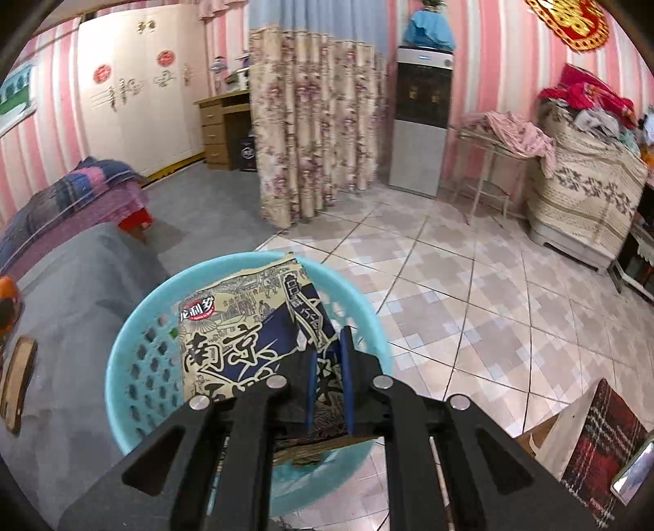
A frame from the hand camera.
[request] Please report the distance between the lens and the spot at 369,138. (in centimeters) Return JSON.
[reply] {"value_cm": 132.0}
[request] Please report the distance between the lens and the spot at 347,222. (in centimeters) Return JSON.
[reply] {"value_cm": 129.6}
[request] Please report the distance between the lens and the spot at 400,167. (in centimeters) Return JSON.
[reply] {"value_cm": 154.3}
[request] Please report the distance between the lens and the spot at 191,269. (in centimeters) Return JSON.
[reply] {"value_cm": 24.9}
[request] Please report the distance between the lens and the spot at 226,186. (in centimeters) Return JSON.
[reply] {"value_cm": 178.8}
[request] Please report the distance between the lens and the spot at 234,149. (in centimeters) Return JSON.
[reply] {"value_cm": 201.0}
